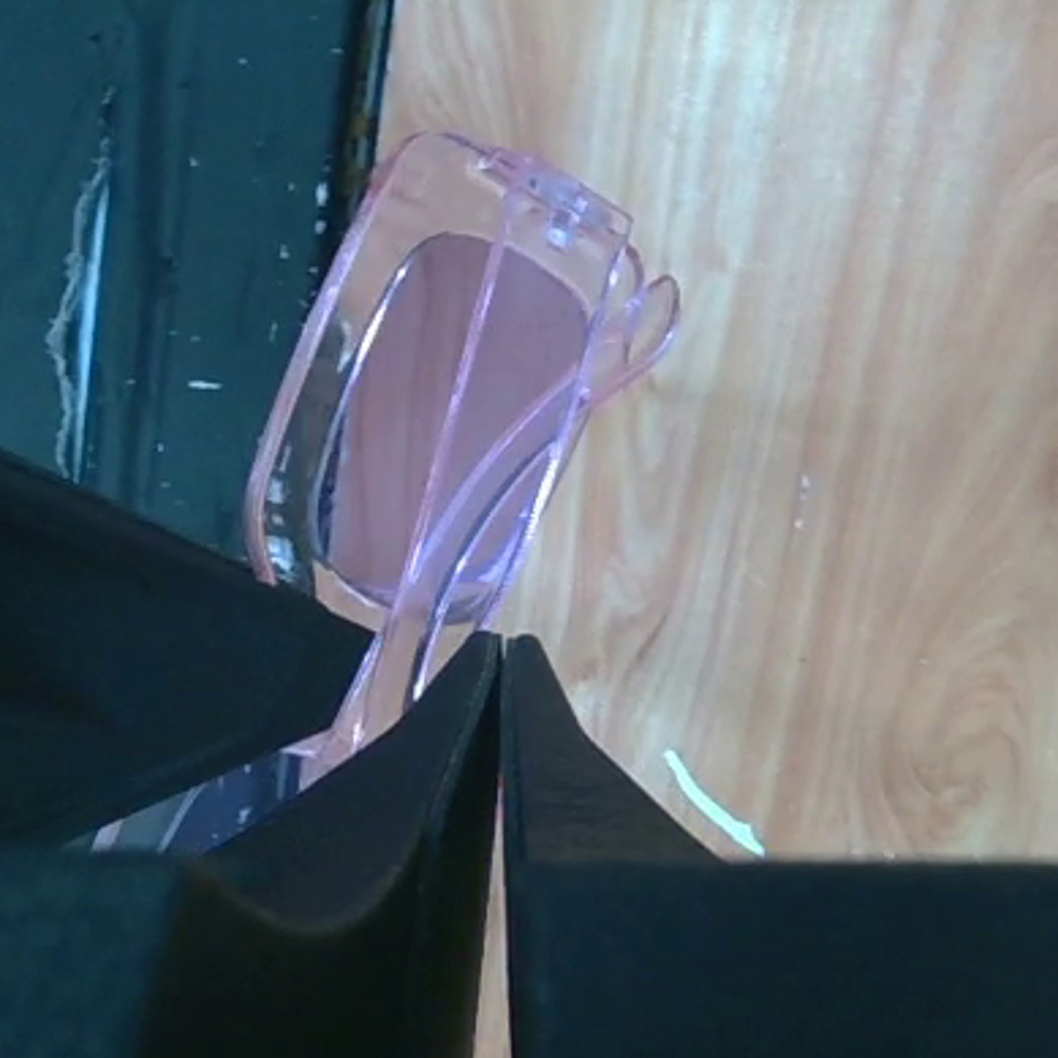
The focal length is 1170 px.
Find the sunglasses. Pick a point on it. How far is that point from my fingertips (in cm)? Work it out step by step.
Where the fingertips would meet: at (500, 664), depth ≈ 14.9 cm
Sunglasses: at (452, 436), depth ≈ 15.5 cm
Ahead = object depth − fingertip depth = 15.5 − 14.9 = 0.6 cm
Right of the fingertips ≈ -0.7 cm
Down from the fingertips ≈ -2.9 cm
Total distance = √(ahead² + right² + down²) = √(0.6² + (-0.7)² + (-2.9)²) = 3.0 cm
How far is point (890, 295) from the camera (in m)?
0.26
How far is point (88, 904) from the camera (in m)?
0.03
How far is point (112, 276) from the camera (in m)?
0.32
